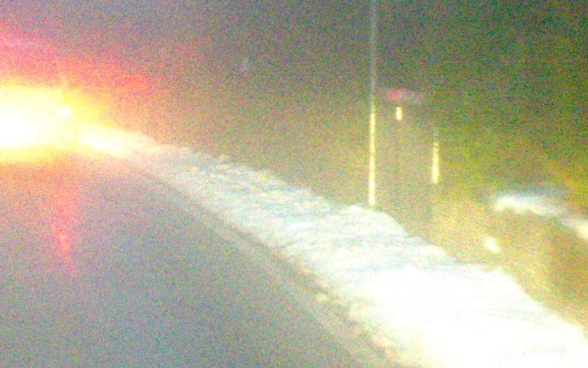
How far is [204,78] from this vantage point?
115 feet

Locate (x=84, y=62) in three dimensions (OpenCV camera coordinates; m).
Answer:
(-2.16, -1.24, 26.98)

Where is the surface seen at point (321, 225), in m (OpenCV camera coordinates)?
(0.21, 0.31, 19.65)

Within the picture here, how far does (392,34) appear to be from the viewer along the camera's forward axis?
20.5 meters

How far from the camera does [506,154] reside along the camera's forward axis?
1628 cm

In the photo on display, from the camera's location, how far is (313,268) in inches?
677

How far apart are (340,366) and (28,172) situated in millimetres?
14865

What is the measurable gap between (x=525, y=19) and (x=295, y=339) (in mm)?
3311

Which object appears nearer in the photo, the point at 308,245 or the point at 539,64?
the point at 539,64

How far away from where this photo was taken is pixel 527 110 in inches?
625

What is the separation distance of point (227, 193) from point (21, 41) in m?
3.62

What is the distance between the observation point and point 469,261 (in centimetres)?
1655

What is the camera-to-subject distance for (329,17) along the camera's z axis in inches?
869

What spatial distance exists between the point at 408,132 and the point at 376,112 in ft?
2.11

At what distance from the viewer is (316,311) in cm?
1487

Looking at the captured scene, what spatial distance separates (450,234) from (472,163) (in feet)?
4.09

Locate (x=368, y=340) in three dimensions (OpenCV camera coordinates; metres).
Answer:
(0.38, 0.80, 13.65)

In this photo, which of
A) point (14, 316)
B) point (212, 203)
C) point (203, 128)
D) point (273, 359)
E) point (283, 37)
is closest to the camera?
point (273, 359)

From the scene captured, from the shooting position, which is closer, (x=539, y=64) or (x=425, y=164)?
(x=539, y=64)

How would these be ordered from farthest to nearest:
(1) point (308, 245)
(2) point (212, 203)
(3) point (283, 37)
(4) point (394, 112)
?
(3) point (283, 37), (2) point (212, 203), (4) point (394, 112), (1) point (308, 245)

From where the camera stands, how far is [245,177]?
84.6 ft

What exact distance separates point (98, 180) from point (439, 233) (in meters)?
9.95

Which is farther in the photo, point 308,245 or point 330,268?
point 308,245
